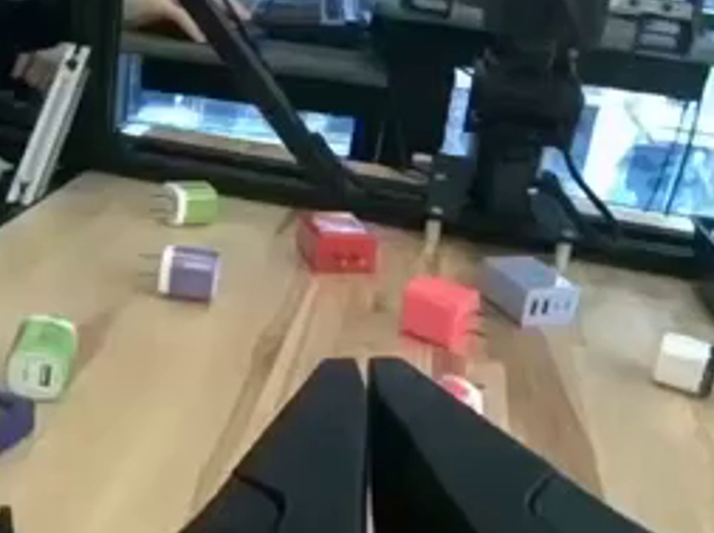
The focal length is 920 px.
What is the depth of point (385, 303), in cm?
62.3
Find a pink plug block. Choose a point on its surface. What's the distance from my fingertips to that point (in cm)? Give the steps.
Where the fingertips would meet: pixel (382, 388), depth ≈ 10.9 cm
Pink plug block: pixel (438, 308), depth ≈ 56.5 cm
Ahead = object depth - fingertip depth = 56.5 - 10.9 = 45.6 cm
Right of the fingertips ≈ 7.8 cm
Down from the fingertips ≈ 2.9 cm
Straight-line distance = √(ahead² + right² + down²) = √(45.6² + 7.8² + 2.9²) = 46.4 cm
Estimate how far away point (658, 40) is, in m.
0.58
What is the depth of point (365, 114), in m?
1.12
